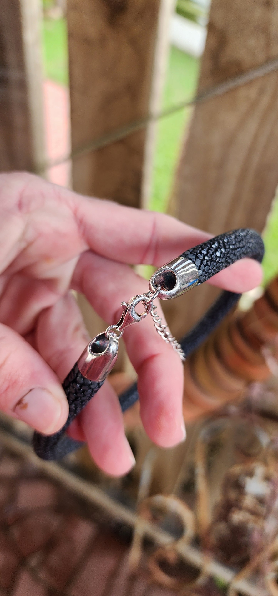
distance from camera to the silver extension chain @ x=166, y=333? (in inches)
Approximately 5.4 in
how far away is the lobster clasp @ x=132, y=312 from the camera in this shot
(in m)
Approximately 0.124 m
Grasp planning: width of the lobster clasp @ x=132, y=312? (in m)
Approximately 0.006 m
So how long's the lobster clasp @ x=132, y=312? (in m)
Approximately 0.010 m
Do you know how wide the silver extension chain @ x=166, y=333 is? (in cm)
Approximately 0.3 cm
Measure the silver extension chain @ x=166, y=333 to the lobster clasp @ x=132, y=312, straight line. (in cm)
Approximately 1.7 cm
